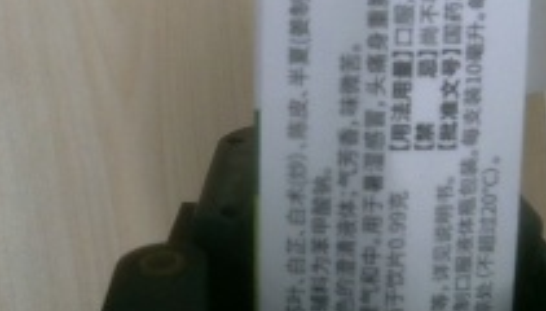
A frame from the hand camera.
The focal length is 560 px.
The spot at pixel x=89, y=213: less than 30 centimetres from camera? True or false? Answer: True
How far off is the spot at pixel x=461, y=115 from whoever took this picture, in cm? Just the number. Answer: 6.2
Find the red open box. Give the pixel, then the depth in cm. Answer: Not in frame
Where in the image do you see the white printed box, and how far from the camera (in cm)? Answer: x=389, y=81, 6.0 centimetres
